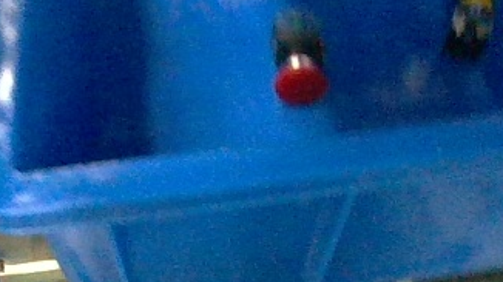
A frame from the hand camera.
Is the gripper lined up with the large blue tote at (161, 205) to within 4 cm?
no

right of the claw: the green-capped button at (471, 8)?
yes

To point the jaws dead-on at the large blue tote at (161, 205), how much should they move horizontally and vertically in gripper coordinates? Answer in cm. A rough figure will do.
2 cm left; 7 cm down

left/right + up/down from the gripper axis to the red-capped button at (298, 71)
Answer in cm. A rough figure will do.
6 cm right; 13 cm down

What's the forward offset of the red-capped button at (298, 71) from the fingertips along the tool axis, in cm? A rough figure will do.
33 cm

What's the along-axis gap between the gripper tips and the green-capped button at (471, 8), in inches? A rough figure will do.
15 in

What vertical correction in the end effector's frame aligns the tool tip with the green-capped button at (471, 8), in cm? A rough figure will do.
10 cm down

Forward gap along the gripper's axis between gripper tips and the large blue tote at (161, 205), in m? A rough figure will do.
0.11 m

